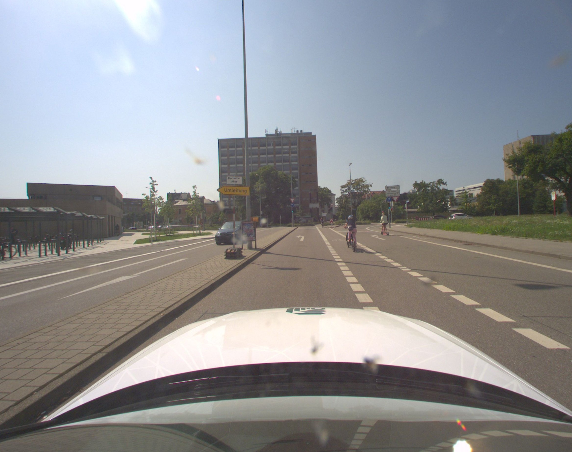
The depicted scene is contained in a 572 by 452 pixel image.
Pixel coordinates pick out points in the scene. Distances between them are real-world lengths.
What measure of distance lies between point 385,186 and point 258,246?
2225 cm

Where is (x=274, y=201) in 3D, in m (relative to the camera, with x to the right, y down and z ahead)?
(-3.34, -7.84, 75.78)

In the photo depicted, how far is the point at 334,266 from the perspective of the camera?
7.56 meters

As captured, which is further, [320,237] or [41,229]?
[41,229]

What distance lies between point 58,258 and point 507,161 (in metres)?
42.7

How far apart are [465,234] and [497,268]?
36.8 ft

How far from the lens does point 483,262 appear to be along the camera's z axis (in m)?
7.44

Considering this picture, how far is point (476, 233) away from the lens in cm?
1584

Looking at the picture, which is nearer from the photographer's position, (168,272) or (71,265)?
(168,272)

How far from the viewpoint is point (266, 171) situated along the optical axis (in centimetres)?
7635

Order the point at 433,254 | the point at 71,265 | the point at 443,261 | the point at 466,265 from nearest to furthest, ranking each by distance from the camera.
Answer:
1. the point at 466,265
2. the point at 443,261
3. the point at 433,254
4. the point at 71,265

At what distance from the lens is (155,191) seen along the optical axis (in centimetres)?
2354

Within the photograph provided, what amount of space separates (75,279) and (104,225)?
28256 millimetres

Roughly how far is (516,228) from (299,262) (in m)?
15.6

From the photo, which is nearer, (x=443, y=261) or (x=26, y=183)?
(x=443, y=261)

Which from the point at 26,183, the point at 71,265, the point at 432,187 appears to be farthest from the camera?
the point at 432,187

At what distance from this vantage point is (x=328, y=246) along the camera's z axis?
41.3ft

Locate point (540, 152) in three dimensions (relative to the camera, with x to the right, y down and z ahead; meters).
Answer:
(29.56, -8.36, 25.23)

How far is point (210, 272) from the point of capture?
6.48 metres

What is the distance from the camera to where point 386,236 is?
1804cm

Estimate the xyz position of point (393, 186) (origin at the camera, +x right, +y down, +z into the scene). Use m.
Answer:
(13.34, -4.82, 28.32)

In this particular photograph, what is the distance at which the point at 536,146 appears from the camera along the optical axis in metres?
25.9

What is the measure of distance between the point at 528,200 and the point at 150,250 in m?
96.7
